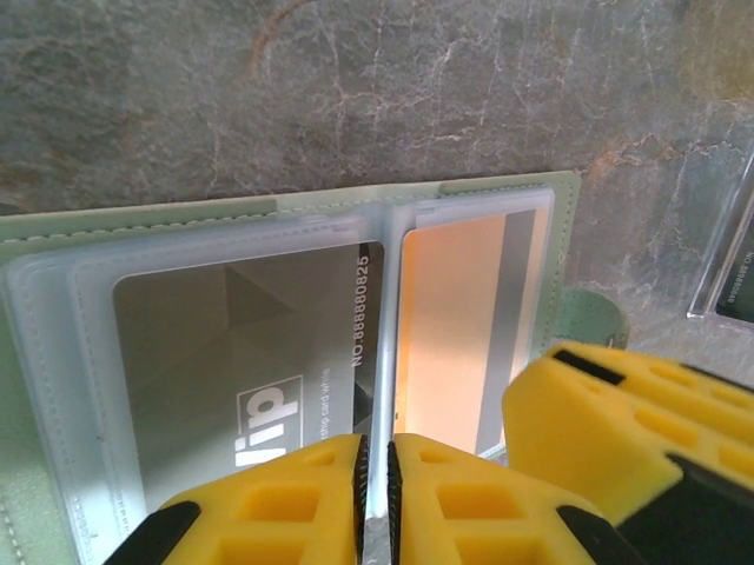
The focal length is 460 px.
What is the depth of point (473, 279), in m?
0.138
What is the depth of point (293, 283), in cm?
10.2
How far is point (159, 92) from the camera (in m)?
0.078
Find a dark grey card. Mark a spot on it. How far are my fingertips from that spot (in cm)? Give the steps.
Where the fingertips would meet: at (377, 454), depth ≈ 9.4 cm
Dark grey card: at (247, 353), depth ≈ 10.0 cm
Forward = object depth - fingertip depth = 10.0 - 9.4 = 0.6 cm
Right of the fingertips ≈ -2.8 cm
Down from the fingertips ≈ -2.0 cm
Straight-line distance = √(forward² + right² + down²) = √(0.6² + (-2.8)² + (-2.0)²) = 3.5 cm
